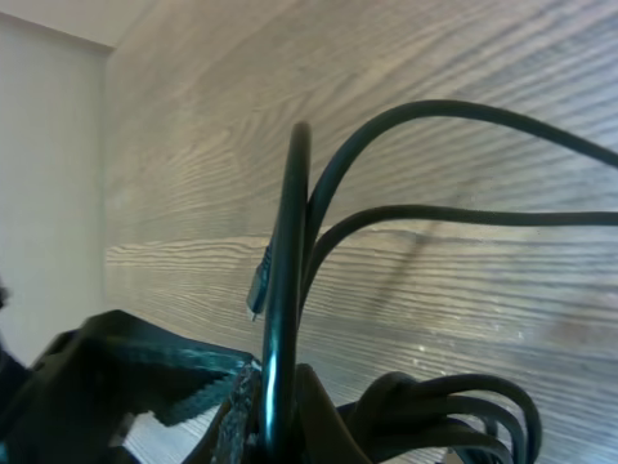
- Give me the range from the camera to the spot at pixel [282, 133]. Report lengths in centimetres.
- 38.9 centimetres
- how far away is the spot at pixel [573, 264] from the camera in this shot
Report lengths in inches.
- 8.5 inches
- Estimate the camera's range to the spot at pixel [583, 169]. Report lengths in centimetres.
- 21.3 centimetres
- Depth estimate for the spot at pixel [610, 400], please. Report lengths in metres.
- 0.204 metres
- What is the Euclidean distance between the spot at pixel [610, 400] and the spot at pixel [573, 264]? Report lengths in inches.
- 2.6 inches
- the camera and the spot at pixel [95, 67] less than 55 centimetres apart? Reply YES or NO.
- NO
